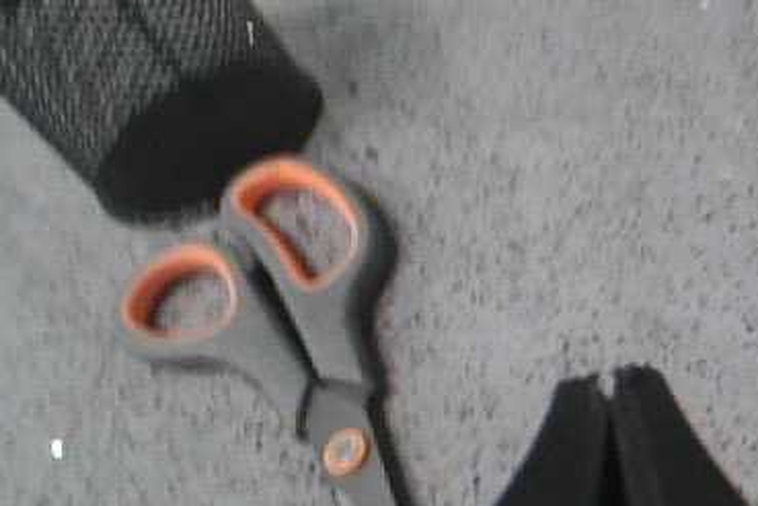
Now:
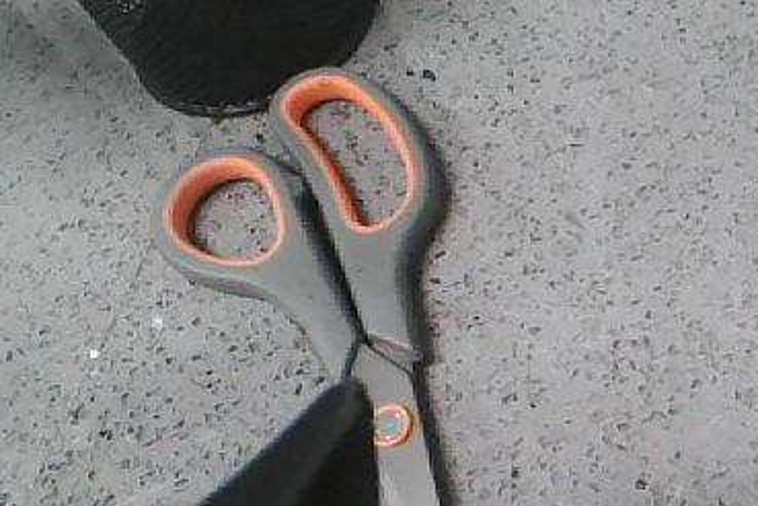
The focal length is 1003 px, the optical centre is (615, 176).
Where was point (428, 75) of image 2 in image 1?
[371, 153]
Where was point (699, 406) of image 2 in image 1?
hidden
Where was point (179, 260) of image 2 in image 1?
[139, 349]
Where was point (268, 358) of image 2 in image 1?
[227, 423]
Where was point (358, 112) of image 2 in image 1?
[306, 193]
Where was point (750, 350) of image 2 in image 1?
[696, 327]
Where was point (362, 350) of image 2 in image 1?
[316, 392]
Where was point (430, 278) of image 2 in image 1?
[382, 323]
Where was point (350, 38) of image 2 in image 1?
[297, 136]
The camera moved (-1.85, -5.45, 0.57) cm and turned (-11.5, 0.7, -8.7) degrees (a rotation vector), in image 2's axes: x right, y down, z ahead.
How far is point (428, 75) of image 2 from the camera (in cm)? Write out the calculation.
Same point in image 1: (371, 153)
Lens distortion: small
With the camera's turn undone = (371, 153) rotated by (11.5, -0.7, 8.7) degrees = (373, -91)
Parallax in y = -91 - 75 = -166 px
Pixels from centre = -91 - 176 = -267 px
Depth = (focal length * move down - pixels from centre * move ahead) / parallax = (1003 * (-5.45) - (-267) * 0.57) / (-166) = (-5466.35 - (-152.19)) / (-166) = -5314.16 / (-166) = 32.0 cm
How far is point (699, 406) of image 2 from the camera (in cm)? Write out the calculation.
Same point in image 1: hidden, so can't triangulate
Estimated depth: about 24.5 cm
